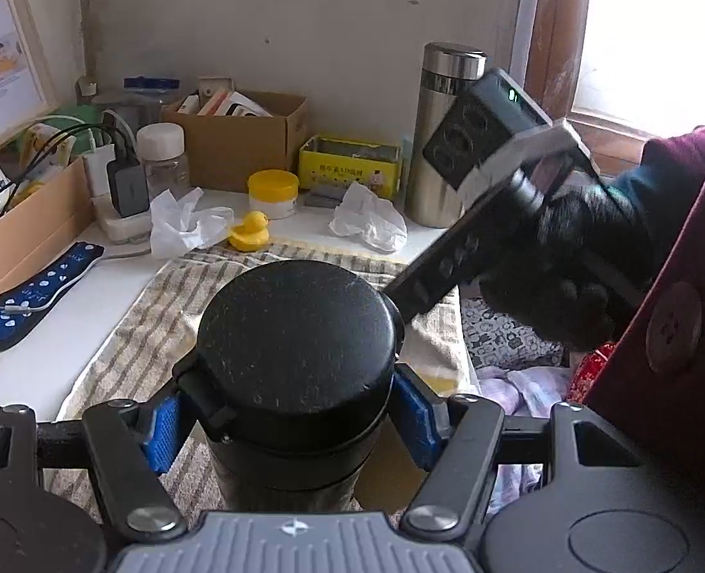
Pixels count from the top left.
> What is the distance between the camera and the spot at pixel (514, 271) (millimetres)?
238 mm
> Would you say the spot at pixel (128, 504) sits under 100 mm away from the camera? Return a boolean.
true
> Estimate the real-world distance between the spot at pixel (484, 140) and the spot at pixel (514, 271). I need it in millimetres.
71 mm
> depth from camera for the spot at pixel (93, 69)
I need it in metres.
0.689 m
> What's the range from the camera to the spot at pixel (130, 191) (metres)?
0.511 m
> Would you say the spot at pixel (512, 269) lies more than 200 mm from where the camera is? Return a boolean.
true
